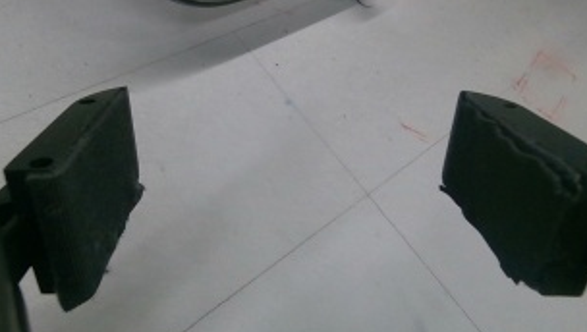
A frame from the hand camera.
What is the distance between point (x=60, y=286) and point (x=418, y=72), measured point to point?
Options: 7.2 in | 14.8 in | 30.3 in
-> 7.2 in
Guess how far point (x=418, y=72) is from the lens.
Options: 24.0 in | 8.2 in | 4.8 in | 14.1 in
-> 8.2 in
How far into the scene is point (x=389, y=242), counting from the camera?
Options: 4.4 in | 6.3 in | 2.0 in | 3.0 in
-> 6.3 in
